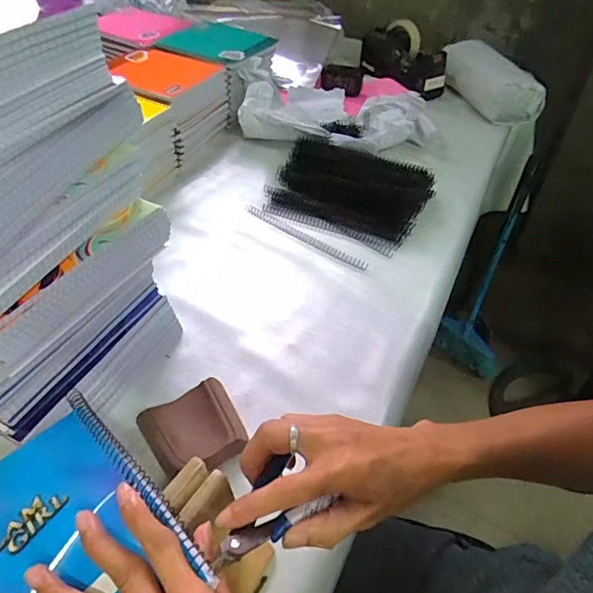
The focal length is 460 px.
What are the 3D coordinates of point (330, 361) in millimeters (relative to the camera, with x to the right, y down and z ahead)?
(39, 74, 519)

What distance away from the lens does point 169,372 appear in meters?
0.53

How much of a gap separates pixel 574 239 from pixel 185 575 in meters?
1.61

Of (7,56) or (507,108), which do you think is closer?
(7,56)

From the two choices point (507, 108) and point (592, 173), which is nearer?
point (507, 108)

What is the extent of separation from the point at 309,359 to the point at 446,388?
1139 millimetres

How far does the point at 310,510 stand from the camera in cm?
28.9

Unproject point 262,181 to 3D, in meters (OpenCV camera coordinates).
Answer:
(-0.057, -0.191, 0.760)

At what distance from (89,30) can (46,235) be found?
0.15 meters

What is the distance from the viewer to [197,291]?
0.61m

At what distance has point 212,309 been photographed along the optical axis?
59.3 centimetres

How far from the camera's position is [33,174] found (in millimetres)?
309

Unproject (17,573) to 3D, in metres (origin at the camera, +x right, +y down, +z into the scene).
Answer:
(-0.168, 0.166, 0.275)

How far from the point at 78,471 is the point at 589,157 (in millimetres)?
1477

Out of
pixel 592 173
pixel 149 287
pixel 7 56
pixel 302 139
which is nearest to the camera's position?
pixel 7 56

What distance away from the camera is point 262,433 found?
0.990 ft

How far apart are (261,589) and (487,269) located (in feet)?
4.31

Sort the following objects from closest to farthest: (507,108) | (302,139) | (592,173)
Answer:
(302,139), (507,108), (592,173)

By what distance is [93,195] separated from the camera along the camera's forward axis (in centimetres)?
37.3

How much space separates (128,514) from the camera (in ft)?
0.88

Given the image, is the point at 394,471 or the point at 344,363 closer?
the point at 394,471

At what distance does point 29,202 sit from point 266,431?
0.738 ft

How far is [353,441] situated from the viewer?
0.30 metres
